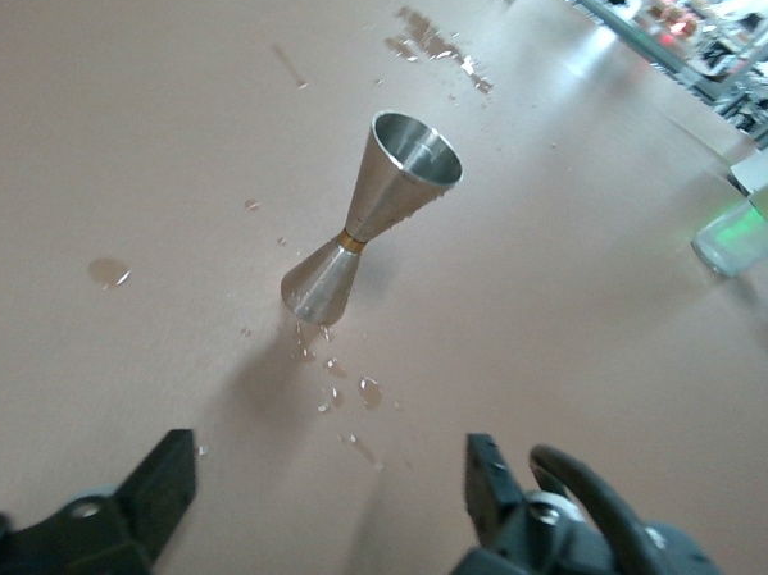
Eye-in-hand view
To line the gripper up with the jigger, it should move 24 millimetres right and 92 millimetres up.
Along the camera's viewing axis, the jigger is 218 millimetres out.
